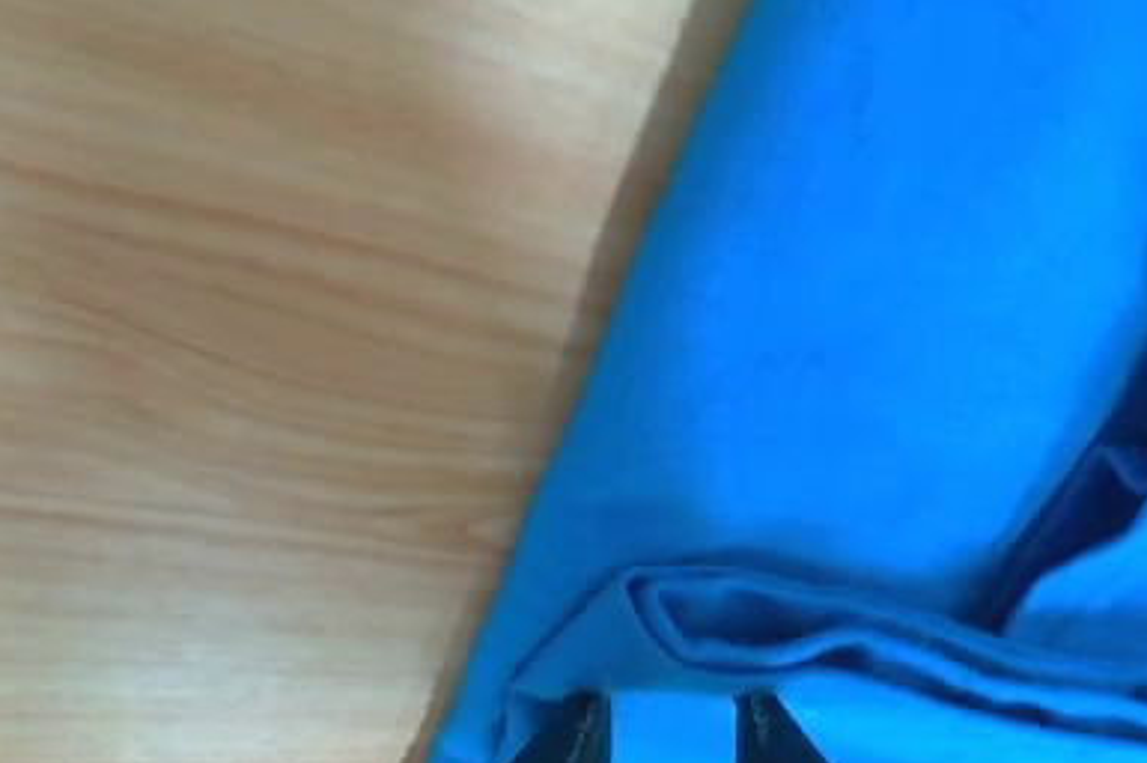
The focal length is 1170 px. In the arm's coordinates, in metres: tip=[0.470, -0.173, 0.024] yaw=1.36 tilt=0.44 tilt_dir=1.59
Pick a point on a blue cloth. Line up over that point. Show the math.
Blue cloth: at (1106, 371)
Where the gripper would land: (664, 702)
Offset right in the image ~ 0.063 m
Offset up in the image ~ 0.033 m
Image right, in the arm's axes = (cos(yaw), sin(yaw)) = (cos(1.36), sin(1.36)) = (0.209, 0.978)
Image up, in the arm's axes = (-sin(yaw), cos(yaw)) = (-0.978, 0.209)
Move = offset right * image right + offset up * image up = 0.063 * (0.209, 0.978) + 0.033 * (-0.978, 0.209) = (-0.019, 0.069) m
Goal = tip + move = (0.470, -0.173) + (-0.019, 0.069) = (0.451, -0.104) m
Distance to move = sqrt((-0.019)**2 + 0.069**2) = 0.072 m
Lined up before the move (within 0.02 m)? 0.072 >= 0.02, so no
